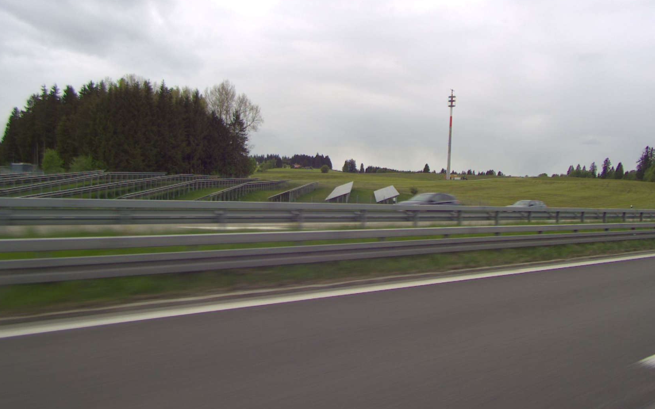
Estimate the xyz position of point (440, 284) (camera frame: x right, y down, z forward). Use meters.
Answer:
(2.09, 1.42, 7.28)

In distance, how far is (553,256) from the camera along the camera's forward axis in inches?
430

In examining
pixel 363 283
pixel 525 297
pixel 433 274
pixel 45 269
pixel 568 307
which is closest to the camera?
pixel 45 269

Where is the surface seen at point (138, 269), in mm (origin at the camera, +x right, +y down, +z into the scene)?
(-2741, 906, 5627)

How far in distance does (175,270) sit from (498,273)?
21.9 feet

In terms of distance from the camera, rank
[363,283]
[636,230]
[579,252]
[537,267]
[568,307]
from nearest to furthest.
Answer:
[568,307] → [363,283] → [537,267] → [579,252] → [636,230]

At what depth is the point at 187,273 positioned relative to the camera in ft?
20.5

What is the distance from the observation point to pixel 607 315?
5.46 meters

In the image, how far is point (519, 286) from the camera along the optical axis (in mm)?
7197

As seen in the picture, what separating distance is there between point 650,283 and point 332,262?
6.21m

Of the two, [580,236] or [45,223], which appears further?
[580,236]

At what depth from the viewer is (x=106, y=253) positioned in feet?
21.0

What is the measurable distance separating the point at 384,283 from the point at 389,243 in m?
1.07

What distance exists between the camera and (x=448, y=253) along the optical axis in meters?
9.09

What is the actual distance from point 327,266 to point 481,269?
13.0ft

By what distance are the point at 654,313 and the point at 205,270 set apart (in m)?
6.70

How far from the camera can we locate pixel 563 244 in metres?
11.8

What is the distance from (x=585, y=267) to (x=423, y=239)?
440cm

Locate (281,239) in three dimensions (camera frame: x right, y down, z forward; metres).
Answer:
(-0.84, 0.60, 7.06)

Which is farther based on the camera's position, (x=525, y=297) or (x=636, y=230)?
(x=636, y=230)

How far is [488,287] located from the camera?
7.09m

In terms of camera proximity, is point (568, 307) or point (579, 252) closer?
point (568, 307)

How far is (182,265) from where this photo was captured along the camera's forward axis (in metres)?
5.97
